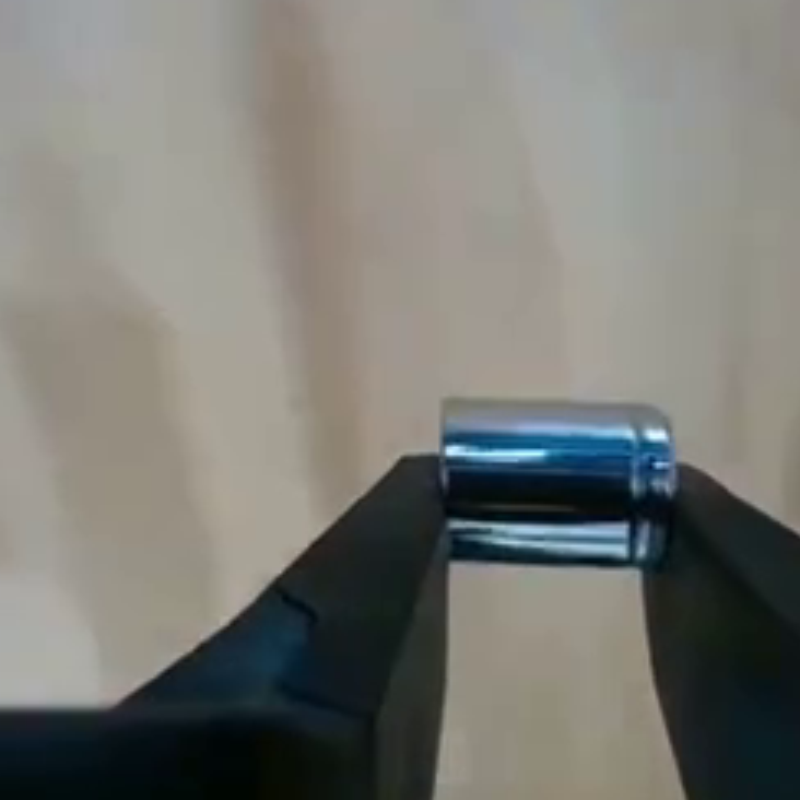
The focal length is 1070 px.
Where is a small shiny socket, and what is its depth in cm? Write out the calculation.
Pixel: (555, 467)
Edge pixels: (444, 483), (673, 483)
Size in the image = 673 - 444 = 229 px
Physical size ≈ 2.0 cm
Distance = focal length * physical size / size in the image = 1070 * 2.0 / 229 = 9.3 cm
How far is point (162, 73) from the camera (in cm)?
20.0
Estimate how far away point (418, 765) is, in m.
0.08
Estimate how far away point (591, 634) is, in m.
0.24
